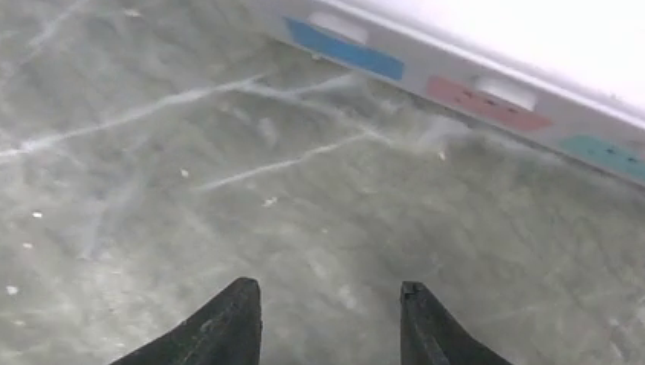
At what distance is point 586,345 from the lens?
21.0 cm

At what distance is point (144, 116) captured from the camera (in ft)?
0.72

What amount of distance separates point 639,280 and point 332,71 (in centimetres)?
12.1

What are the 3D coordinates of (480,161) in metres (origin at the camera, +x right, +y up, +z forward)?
(0.052, 0.007, 0.215)

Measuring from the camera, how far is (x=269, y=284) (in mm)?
216

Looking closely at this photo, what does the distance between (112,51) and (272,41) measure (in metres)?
0.05

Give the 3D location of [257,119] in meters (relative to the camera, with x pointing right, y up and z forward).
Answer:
(-0.021, 0.020, 0.219)

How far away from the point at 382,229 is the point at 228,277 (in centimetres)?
5.3

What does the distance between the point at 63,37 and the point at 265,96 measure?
0.07 metres

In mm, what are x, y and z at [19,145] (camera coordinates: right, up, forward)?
(-99, 12, 222)

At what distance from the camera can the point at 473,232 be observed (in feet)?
0.70

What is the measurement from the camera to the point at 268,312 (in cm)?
21.5

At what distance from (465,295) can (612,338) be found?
5.0 cm

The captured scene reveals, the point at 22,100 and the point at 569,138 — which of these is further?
the point at 22,100

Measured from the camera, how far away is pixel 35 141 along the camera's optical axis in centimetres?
22.2

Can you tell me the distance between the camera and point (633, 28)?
0.446 ft

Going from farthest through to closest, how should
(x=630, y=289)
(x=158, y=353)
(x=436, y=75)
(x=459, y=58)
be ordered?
1. (x=630, y=289)
2. (x=436, y=75)
3. (x=459, y=58)
4. (x=158, y=353)

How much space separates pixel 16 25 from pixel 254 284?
0.14m

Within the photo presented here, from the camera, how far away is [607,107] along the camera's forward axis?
5.41 inches

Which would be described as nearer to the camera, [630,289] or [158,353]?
[158,353]

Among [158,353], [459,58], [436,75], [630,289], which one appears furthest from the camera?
[630,289]

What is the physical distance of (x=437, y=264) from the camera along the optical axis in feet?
0.70

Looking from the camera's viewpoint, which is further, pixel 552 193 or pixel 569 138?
pixel 552 193
